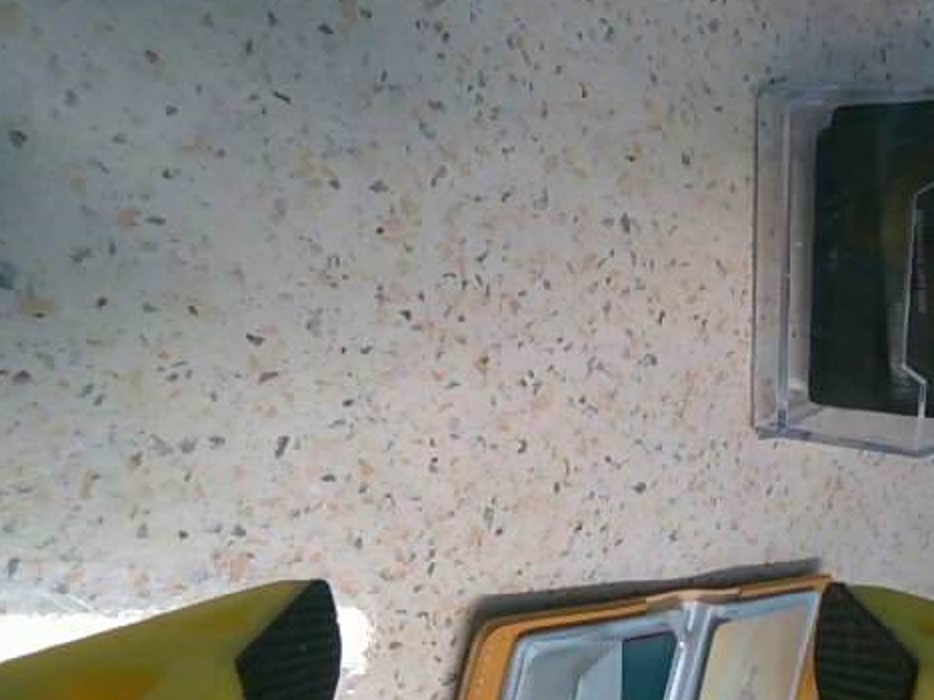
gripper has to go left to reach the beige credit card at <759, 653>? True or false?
false
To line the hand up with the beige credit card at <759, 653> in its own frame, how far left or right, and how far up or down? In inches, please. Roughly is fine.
right: 2, then down: 5
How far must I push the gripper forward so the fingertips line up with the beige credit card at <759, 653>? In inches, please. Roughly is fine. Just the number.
4
